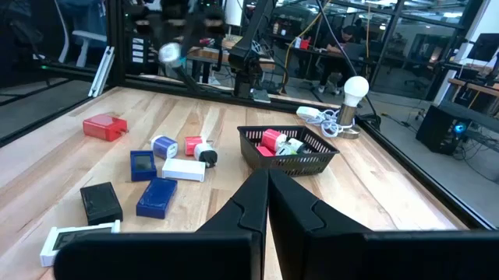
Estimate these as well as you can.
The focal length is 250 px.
[request] Swiping the blue block at pixel (153, 202) toward the gripper: right or left, from the camera's view?
[reply] right
[request] Starting from the centre of the picture, which direction leads away from the blue block at pixel (153, 202), left or right?
[reply] right
[request] If I push the red charger block at pixel (104, 127) from its left side, will it move away from the centre or toward the centre of the photo?
[reply] toward the centre
[request] Cutting away the image from the bottom up, is the blue block at pixel (153, 202) gone before the red charger block at pixel (104, 127)?
[reply] yes
